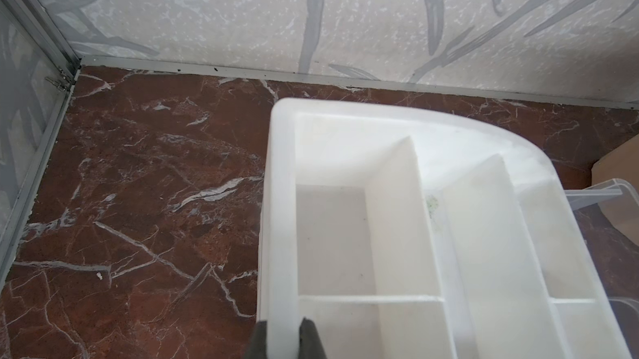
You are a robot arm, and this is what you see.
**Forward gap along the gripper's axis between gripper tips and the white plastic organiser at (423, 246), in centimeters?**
Roughly 4.5 centimeters ahead of the tips.

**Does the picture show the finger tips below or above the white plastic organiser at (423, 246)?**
In the picture, the finger tips are below the white plastic organiser at (423, 246).

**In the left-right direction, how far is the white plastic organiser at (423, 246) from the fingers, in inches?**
Best guess: 2.7 inches to the right.

